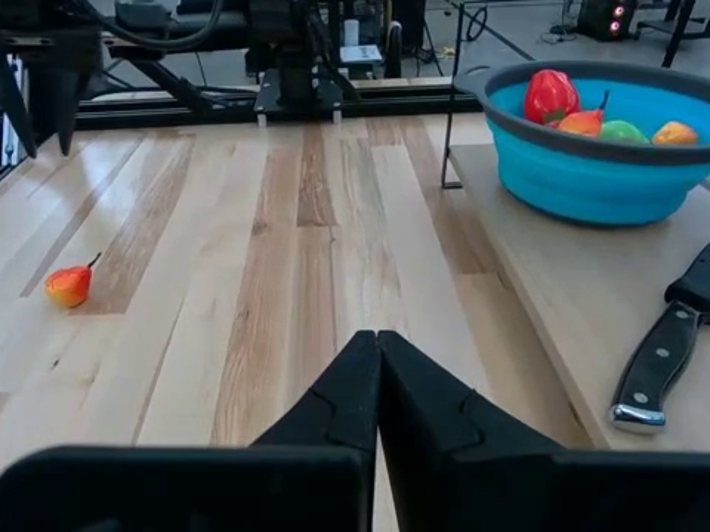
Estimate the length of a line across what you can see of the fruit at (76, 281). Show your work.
Physical size ≈ 2.8 cm
Endpoints: (71, 268), (84, 301)
Size in pixels = √((84 - 71)² + (301 - 268)²) = 35 px
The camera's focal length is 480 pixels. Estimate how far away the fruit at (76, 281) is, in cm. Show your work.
Distance = focal length · physical size / size in pixels = 480 · 2.8 / 35 = 38.4 cm
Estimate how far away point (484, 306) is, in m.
0.37
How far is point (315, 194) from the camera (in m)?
0.52
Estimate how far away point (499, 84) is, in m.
0.42
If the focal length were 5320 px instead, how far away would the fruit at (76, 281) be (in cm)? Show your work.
Distance = focal length · physical size / size in pixels = 5320 · 2.8 / 35 = 425.6 cm
